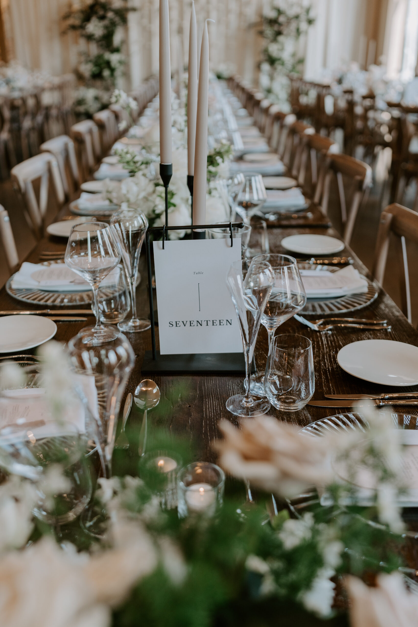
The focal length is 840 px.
* **the table number card near [195, 296] depth (from camera):** 130 cm.
* **the table number card near [195, 296] width estimate:** 11 cm.
* **longest extent of the stemmed wine glass near [249, 316]:** 22 cm.
* **larger camera distance the white napkin near [54, 278] or the white taper candle near [200, 134]:** The white napkin.
